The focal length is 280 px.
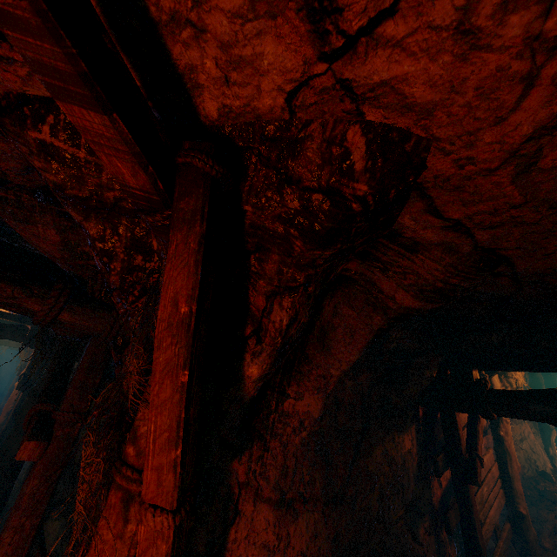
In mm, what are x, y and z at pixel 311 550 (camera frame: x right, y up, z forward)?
(274, -2279, 2334)

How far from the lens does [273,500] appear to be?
2.17 metres

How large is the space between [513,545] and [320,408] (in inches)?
255

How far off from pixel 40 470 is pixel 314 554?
2.35 m

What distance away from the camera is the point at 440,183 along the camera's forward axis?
4.55 feet

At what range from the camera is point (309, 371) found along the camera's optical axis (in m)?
2.39

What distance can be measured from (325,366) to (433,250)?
126 centimetres

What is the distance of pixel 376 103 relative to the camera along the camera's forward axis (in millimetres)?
1125

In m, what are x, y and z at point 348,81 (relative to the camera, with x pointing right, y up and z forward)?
(0.27, 0.75, 1.07)

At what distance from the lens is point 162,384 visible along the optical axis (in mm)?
1195

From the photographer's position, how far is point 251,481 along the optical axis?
212cm

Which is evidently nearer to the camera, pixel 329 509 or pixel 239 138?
pixel 239 138

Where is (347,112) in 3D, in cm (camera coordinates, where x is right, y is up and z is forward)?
(29, 71, 118)

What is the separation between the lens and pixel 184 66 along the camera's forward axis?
3.68 feet

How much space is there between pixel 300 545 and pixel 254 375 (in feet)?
5.08

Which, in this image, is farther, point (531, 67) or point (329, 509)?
point (329, 509)

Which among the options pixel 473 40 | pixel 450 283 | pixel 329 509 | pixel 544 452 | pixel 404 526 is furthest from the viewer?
pixel 544 452

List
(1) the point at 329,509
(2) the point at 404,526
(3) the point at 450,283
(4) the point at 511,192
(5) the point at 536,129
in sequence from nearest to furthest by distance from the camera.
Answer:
1. (5) the point at 536,129
2. (4) the point at 511,192
3. (3) the point at 450,283
4. (1) the point at 329,509
5. (2) the point at 404,526

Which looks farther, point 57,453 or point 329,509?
point 329,509

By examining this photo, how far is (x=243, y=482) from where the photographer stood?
6.84 feet

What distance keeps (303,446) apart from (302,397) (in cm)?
43

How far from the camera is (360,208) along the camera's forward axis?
1.41m

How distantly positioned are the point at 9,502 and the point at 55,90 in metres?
6.99
